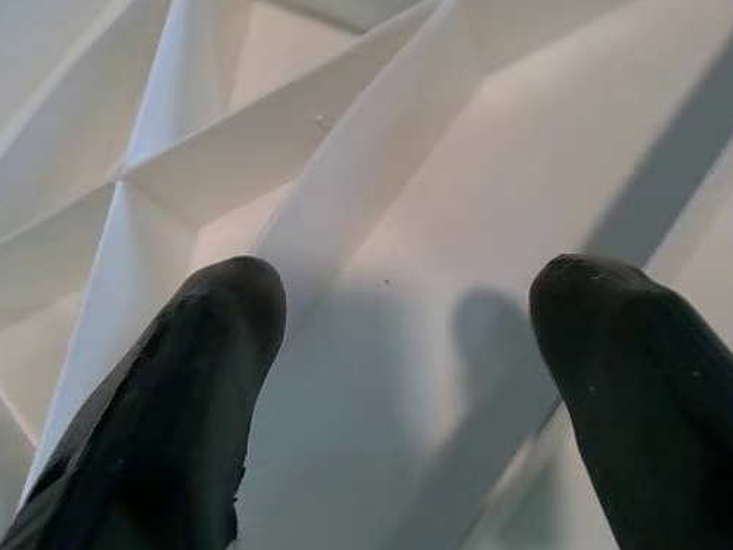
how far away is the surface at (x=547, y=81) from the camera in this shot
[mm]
148 millimeters.

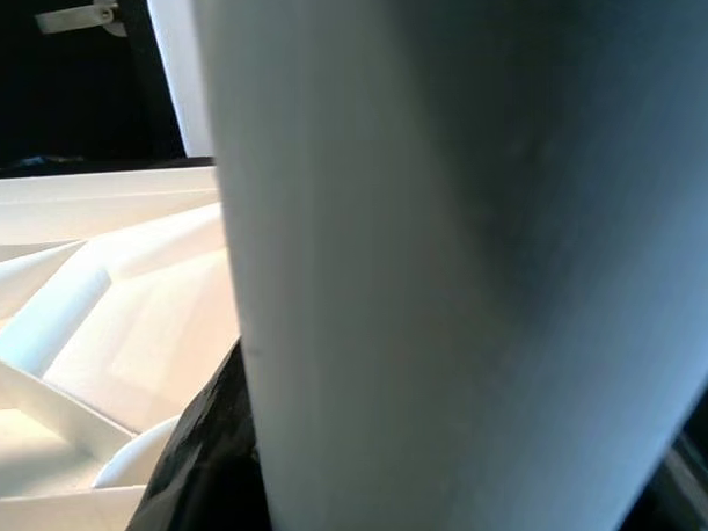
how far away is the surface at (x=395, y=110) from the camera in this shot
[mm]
42 millimeters.

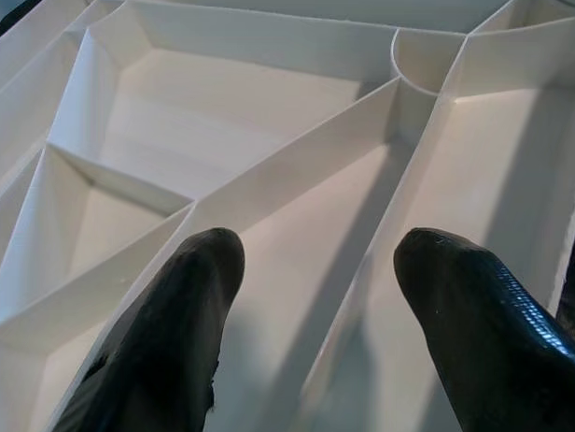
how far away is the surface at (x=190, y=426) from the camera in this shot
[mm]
65 millimeters.

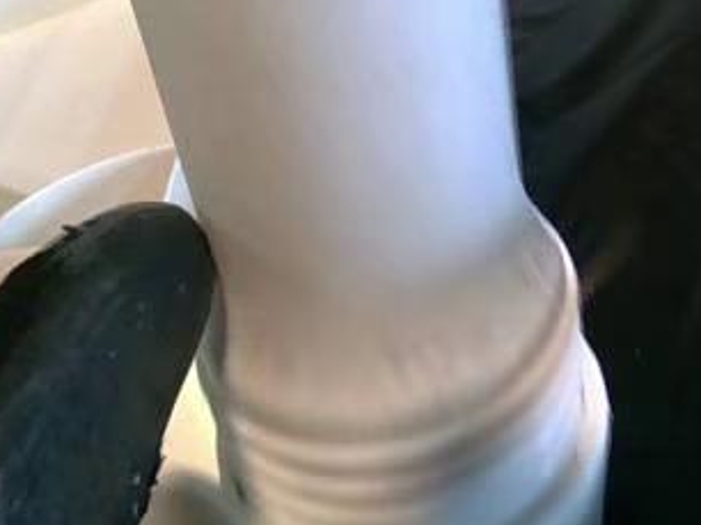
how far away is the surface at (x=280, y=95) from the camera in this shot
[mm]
85 millimeters.

